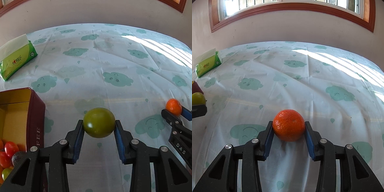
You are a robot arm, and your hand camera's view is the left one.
range the open red tin seen at (x=34, y=110) to the green tissue pack seen at (x=15, y=62) (centimetres) ... 19.1
the round green fruit seen at (x=99, y=122) est. width (centimetres) ... 3.4
the green tissue pack seen at (x=15, y=62) distance from lens (centimetres) ... 19.8
